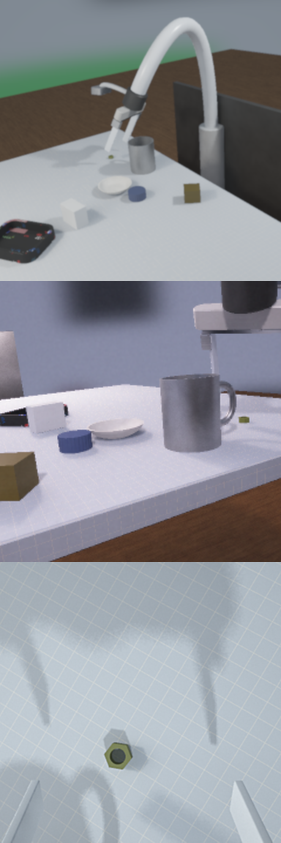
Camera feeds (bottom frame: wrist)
From the viewpoint of this photo, the nut seen at x=112, y=761 is 20.3 centimeters away.
Measured in 3D, the distance from the spot at x=185, y=752 to the nut seen at x=112, y=761 is 4.9 centimeters.
From where the picture was taken, the spot at x=9, y=682 is about 21.9 centimeters away.
The actual distance between the spot at x=102, y=571 and the spot at x=9, y=682 is close to 10.3 centimeters.
The range from the camera to the spot at x=102, y=571 is 21.7 centimeters.
The straight-line distance between the spot at x=126, y=686 and the spot at x=89, y=727 is 3.9 centimeters.
